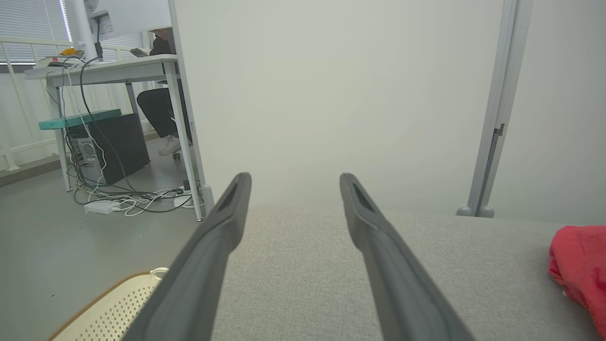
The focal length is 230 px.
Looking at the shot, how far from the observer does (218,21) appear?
0.735m

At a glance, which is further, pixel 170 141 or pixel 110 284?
pixel 170 141

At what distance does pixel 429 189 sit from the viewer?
724 millimetres

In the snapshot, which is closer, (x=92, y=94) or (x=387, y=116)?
(x=387, y=116)

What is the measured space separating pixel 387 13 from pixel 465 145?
42.7 cm

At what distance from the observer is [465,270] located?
317 millimetres

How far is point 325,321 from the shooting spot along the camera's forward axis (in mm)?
263

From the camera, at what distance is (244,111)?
81.1 centimetres

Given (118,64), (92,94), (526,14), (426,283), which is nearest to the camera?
(426,283)

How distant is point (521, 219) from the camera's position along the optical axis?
27.14 inches

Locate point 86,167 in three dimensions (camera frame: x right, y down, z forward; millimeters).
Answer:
(-1493, 32, 1525)

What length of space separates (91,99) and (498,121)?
3.323 metres

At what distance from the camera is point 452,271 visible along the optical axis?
0.316 meters

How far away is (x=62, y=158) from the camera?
1.457 metres

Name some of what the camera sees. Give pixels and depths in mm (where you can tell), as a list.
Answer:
- white perforated basket (113,312): 573 mm
- garment (579,269)

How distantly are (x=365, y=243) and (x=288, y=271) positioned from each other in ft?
0.991

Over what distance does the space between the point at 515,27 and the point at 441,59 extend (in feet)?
0.606

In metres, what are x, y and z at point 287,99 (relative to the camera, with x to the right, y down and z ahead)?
(-0.055, -0.209, 0.756)
